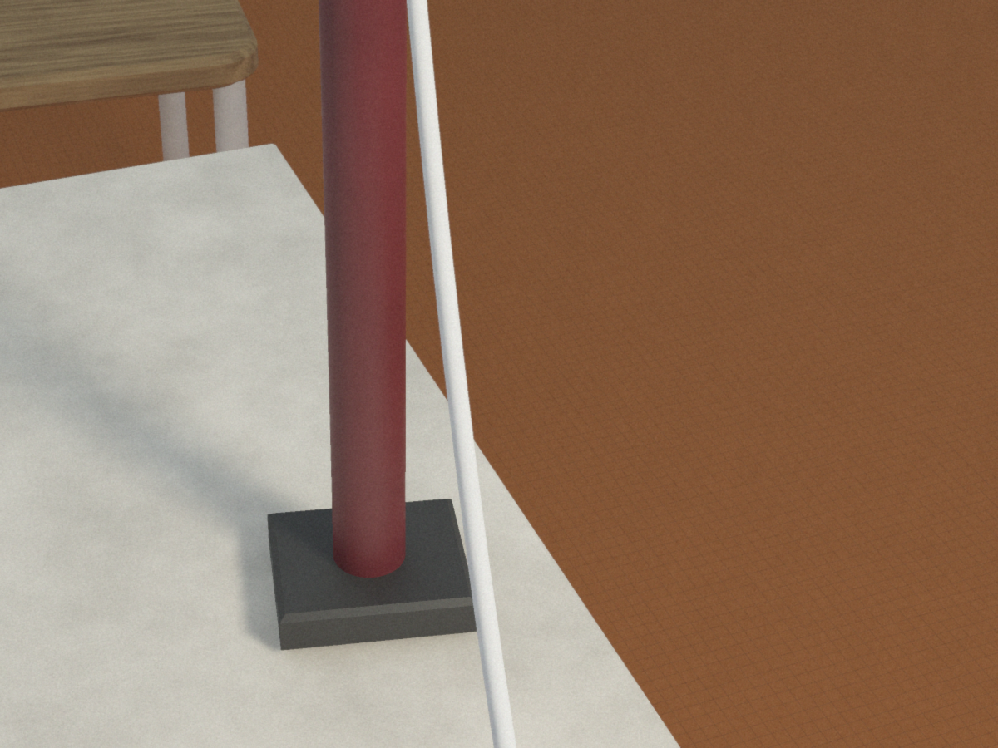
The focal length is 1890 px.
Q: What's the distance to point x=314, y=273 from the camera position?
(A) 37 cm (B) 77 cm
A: (B)
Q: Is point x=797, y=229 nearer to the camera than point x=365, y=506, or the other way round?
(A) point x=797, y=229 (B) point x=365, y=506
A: (B)
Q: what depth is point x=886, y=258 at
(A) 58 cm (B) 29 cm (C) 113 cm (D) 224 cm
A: (D)
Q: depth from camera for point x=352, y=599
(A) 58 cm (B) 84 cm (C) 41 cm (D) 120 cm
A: (A)
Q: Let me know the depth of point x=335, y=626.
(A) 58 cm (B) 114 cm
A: (A)
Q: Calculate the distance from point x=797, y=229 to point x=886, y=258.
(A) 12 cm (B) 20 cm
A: (A)
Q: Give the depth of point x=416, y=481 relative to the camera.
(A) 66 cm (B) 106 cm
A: (A)
